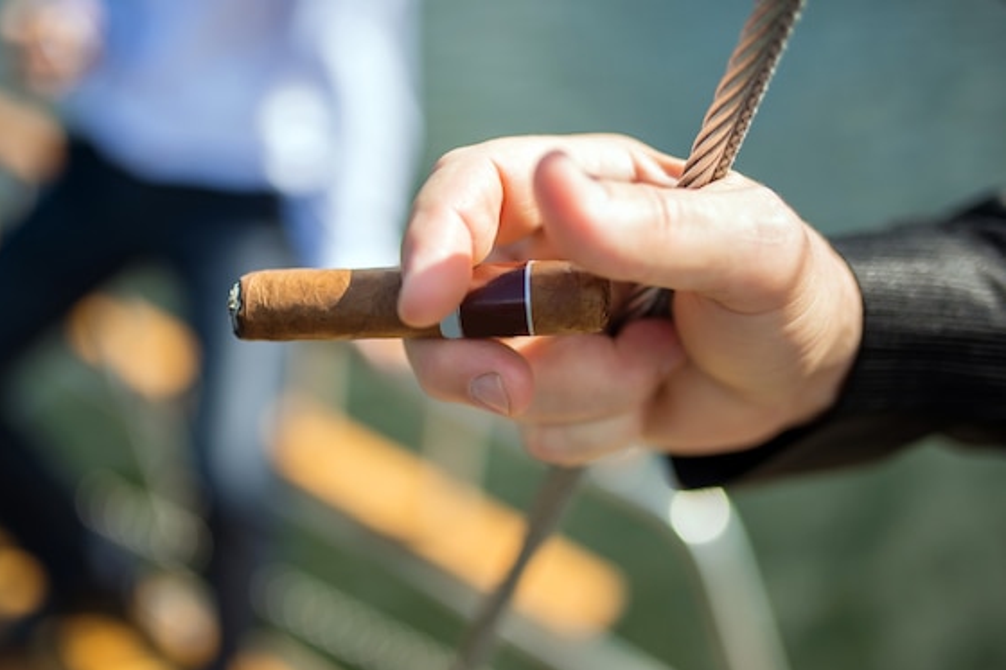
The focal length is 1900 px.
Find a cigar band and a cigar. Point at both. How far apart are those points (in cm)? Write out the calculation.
Cigar band: pixel (494, 309), depth ~ 53.8 cm
Cigar: pixel (379, 290), depth ~ 53.8 cm
Difference in the image plane ~ 3.3 cm
Depth difference = 53.8 - 53.8 = 0.0 cm
Distance = sqrt(difference in the image plane**2 + depth difference**2) = sqrt(3.3**2 + 0.0**2) = 3.3 cm
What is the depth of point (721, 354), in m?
0.59
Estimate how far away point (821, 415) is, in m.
0.65
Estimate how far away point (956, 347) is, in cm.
65.0
